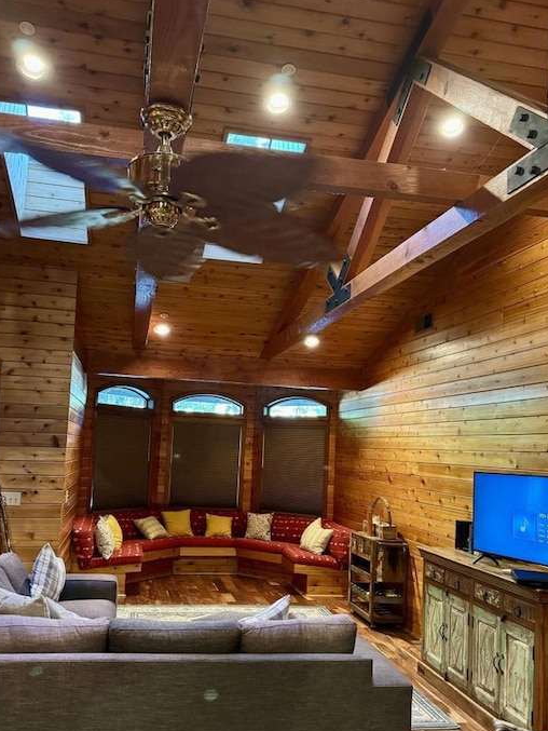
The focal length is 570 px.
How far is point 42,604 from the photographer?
113 inches

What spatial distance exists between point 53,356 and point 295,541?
4.37 meters

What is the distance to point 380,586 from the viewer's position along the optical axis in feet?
19.5

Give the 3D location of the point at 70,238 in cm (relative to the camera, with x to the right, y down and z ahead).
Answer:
(-186, -115, 520)

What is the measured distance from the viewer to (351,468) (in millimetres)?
7830

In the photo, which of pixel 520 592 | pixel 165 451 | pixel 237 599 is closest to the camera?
pixel 520 592

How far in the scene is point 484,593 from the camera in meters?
3.83

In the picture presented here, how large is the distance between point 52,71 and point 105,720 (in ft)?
12.5

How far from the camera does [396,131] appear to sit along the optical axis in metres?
3.78

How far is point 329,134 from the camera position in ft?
14.3

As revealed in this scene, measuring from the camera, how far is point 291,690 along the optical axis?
2611 millimetres

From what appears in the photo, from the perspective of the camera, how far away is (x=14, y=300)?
17.8 feet

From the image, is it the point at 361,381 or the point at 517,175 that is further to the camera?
the point at 361,381

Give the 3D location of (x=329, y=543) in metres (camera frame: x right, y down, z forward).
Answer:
(0.72, 2.32, 7.30)

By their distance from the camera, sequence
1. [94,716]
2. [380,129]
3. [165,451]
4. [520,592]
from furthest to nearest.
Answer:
[165,451], [380,129], [520,592], [94,716]

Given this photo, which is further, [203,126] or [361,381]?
[361,381]

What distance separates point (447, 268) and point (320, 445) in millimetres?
3632

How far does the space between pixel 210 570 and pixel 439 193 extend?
6308mm

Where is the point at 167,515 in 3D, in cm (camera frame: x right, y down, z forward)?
(-152, 214, 795)

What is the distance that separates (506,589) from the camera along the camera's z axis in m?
3.58

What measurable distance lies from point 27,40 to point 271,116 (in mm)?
1631

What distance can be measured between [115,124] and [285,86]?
4.08 ft

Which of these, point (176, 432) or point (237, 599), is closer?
point (237, 599)
